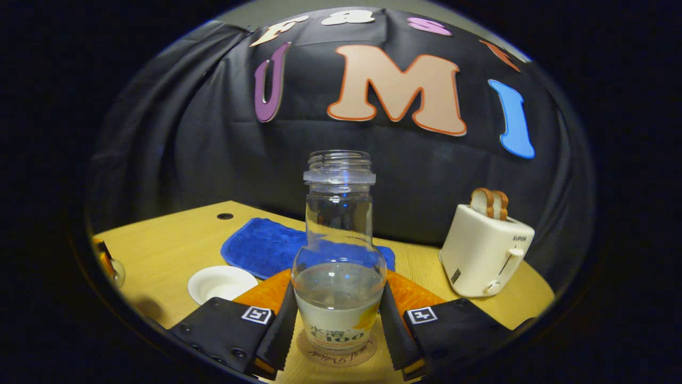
Between the spot at x=284, y=109 and the spot at x=359, y=154, which is at greater depth?
Options: the spot at x=284, y=109 | the spot at x=359, y=154
the spot at x=284, y=109
Between the spot at x=291, y=93 and the spot at x=443, y=304, which is at greater depth?
Options: the spot at x=443, y=304 | the spot at x=291, y=93
the spot at x=291, y=93
Between the spot at x=426, y=158 and the spot at x=313, y=216, which is at greater depth?
Options: the spot at x=313, y=216 | the spot at x=426, y=158
the spot at x=426, y=158
Can you tell if the spot at x=297, y=281 is more than 2 in away from the camera?
Options: No | Yes
Yes
